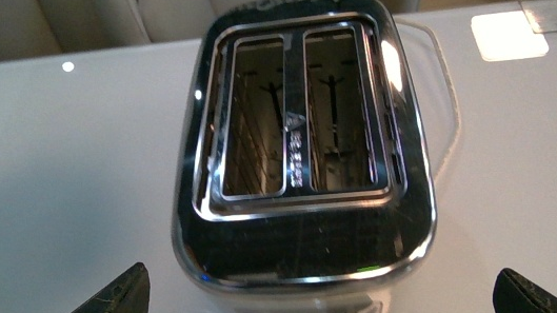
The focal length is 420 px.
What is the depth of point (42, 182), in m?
0.53
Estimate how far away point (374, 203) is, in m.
0.23
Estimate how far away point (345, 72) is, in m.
0.34
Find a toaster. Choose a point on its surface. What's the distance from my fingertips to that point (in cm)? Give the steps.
Where the fingertips would meet: pixel (319, 281), depth ≈ 10.0 cm
Toaster: pixel (305, 208), depth ≈ 22.9 cm
Ahead = object depth - fingertip depth = 22.9 - 10.0 = 12.9 cm
Right of the fingertips ≈ 0.3 cm
Down from the fingertips ≈ -1.1 cm
Distance = √(ahead² + right² + down²) = √(12.9² + 0.3² + (-1.1)²) = 13.0 cm
